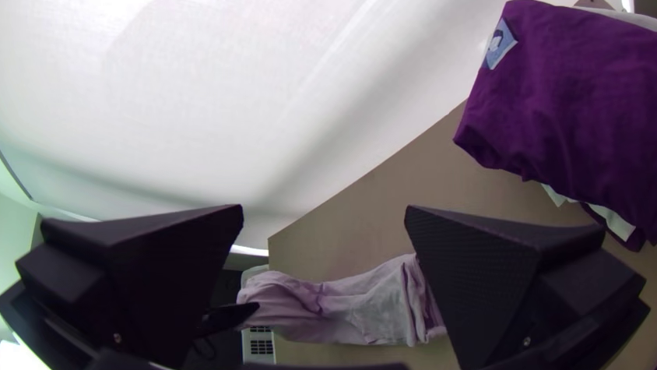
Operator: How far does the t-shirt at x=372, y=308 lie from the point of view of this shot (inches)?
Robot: 18.3in.
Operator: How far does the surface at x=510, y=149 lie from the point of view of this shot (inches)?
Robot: 8.6in.
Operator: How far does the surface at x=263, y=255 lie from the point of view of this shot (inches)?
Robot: 57.0in.
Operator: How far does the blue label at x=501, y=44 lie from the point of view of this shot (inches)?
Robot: 8.6in.
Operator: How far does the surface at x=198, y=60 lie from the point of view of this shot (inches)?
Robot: 14.9in.
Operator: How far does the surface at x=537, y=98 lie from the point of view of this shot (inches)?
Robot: 7.2in.
